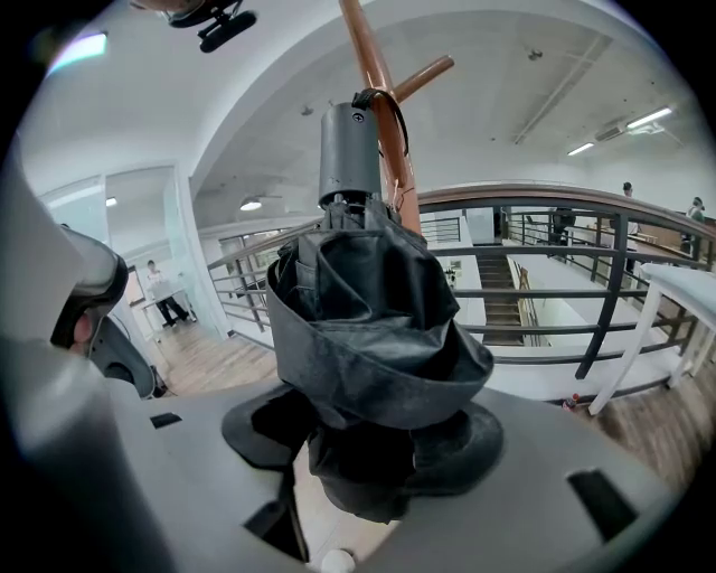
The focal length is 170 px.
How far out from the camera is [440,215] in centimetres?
524.9

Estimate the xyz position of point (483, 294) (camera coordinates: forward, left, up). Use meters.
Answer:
(0.644, -0.532, -0.036)

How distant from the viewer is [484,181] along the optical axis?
3.96 metres

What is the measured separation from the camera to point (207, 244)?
3.67 meters

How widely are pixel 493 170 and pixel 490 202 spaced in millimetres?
5478

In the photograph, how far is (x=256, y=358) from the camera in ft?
5.05

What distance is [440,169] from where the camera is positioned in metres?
4.22

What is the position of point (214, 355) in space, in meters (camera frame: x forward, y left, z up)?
(1.625, 1.851, -0.861)

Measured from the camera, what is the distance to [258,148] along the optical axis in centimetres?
269.0

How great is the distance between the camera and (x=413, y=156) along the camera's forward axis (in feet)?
13.29

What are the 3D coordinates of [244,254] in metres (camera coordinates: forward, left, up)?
(1.369, 1.093, 0.298)

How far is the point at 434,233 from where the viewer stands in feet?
18.04

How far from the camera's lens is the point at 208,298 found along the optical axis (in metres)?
1.76
